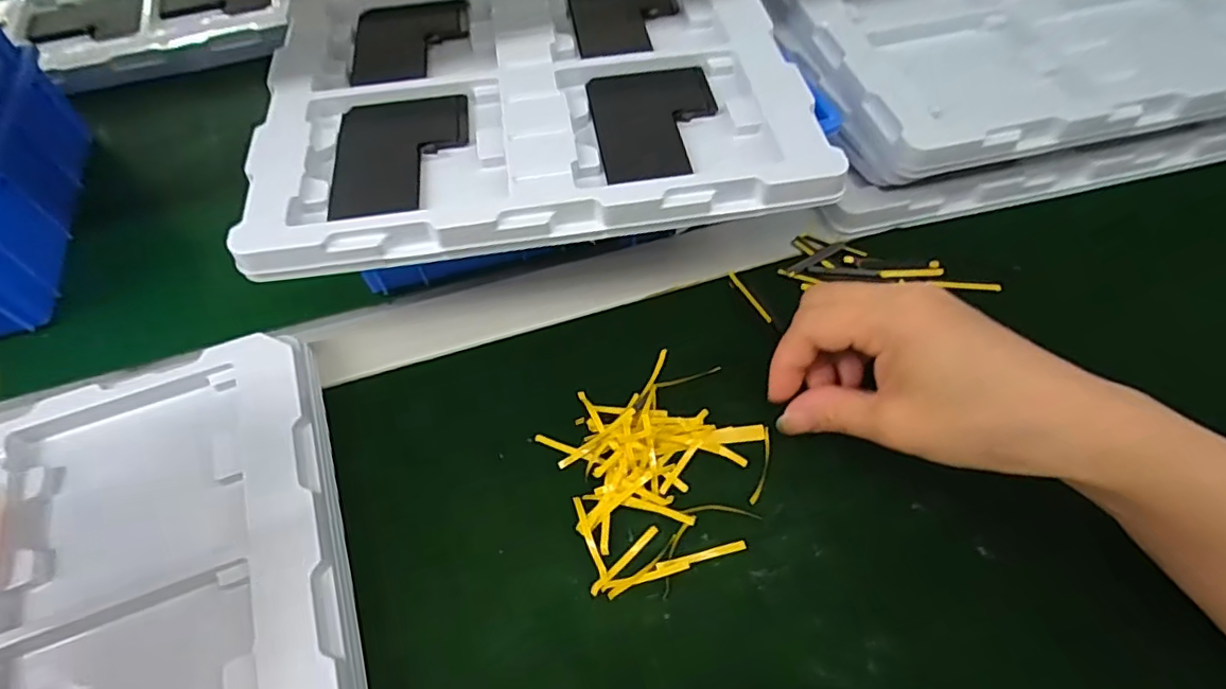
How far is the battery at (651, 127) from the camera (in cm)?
31.4
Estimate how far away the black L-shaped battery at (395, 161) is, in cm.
30.6
